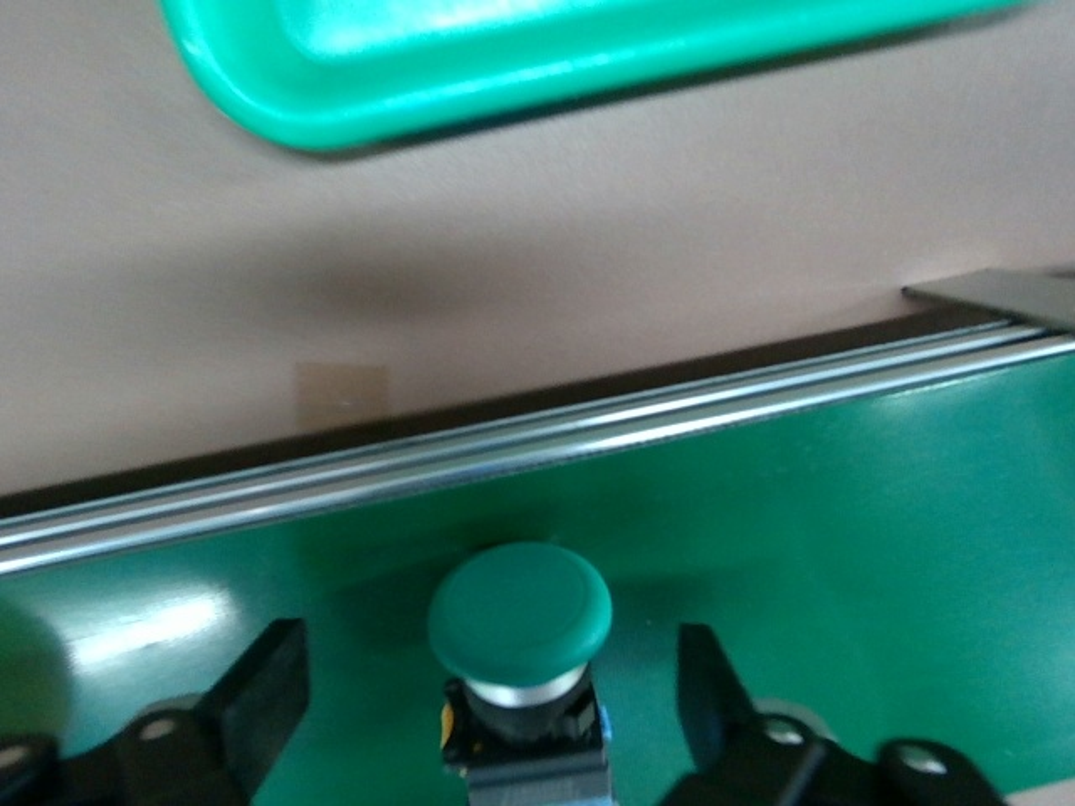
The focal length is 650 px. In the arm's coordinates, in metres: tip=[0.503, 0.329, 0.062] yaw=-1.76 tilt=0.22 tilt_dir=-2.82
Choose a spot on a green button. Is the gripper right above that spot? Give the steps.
Green button: at (521, 613)
Going straight down, the gripper lands at: (498, 642)
Error right in the image ≈ 0.004 m
Error up in the image ≈ 0.016 m
Image right, in the arm's axes = (cos(yaw), sin(yaw)) = (cos(-1.76), sin(-1.76)) = (-0.188, -0.982)
Image up, in the arm's axes = (-sin(yaw), cos(yaw)) = (0.982, -0.188)
Move = error right × image right + error up × image up = 0.004 × (-0.188, -0.982) + 0.016 × (0.982, -0.188) = (0.015, -0.007) m
Goal = tip + move = (0.503, 0.329) + (0.015, -0.007) = (0.518, 0.322) m
Length of the move = √(0.015² + (-0.007)²) = 0.017 m
Lined up (within 0.02 m)? 0.017 < 0.02, so yes
